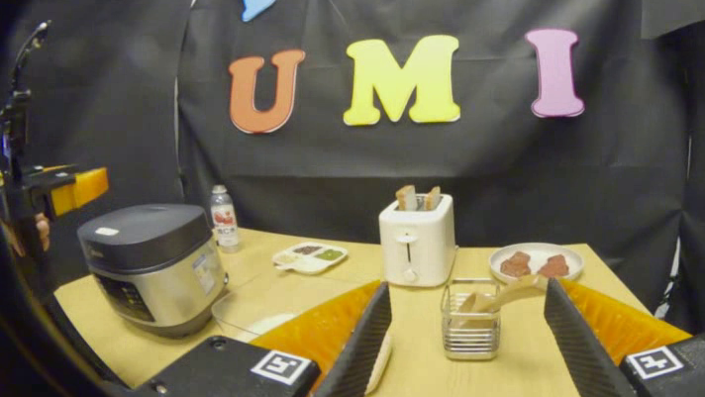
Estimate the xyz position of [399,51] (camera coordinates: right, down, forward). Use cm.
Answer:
(11.3, -47.7, 82.0)

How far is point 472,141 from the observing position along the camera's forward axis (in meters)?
0.783

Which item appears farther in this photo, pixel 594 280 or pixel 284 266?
pixel 284 266

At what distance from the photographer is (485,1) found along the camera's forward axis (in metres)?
0.691

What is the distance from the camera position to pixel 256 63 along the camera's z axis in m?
0.956

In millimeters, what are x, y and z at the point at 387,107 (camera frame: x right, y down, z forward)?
(92, -291, 862)

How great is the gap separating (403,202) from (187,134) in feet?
3.040

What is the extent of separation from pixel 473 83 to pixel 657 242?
0.802 metres

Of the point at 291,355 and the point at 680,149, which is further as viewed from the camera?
the point at 680,149

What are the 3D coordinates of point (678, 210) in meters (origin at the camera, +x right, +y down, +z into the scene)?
(0.913, 0.082, 0.546)

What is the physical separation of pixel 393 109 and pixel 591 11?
0.678 m

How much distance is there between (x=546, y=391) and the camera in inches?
9.50

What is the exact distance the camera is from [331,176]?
3.095 ft

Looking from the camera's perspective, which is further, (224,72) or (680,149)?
(224,72)

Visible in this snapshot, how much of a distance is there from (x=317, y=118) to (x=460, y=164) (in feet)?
1.487

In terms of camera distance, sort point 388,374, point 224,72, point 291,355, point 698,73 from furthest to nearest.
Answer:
point 224,72
point 698,73
point 388,374
point 291,355

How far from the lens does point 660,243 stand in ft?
1.978

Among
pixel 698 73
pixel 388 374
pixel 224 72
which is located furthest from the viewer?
pixel 224 72

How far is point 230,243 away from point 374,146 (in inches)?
20.06

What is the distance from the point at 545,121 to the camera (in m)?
0.690

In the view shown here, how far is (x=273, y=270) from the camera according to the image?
2.265ft

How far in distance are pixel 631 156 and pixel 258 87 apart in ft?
3.861

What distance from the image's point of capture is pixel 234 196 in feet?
3.498
